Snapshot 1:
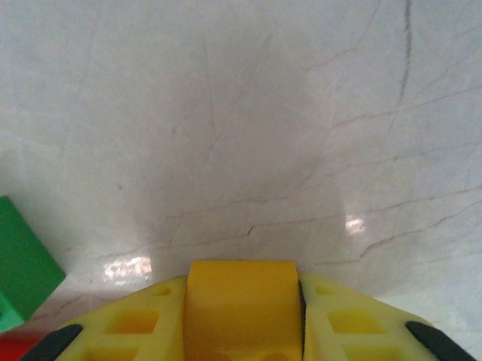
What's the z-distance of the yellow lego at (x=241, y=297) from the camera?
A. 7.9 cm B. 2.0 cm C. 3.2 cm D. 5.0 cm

A

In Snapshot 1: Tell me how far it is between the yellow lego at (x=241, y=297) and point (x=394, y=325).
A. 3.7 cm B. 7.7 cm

A

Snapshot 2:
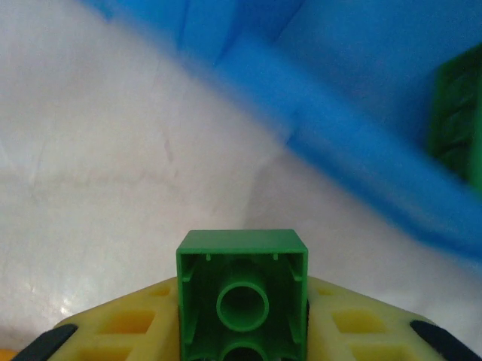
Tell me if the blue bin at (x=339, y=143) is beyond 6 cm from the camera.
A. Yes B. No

A

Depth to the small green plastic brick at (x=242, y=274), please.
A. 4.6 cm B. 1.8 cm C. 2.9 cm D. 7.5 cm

D

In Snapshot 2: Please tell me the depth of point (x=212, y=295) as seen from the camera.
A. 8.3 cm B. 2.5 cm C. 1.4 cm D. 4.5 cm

A

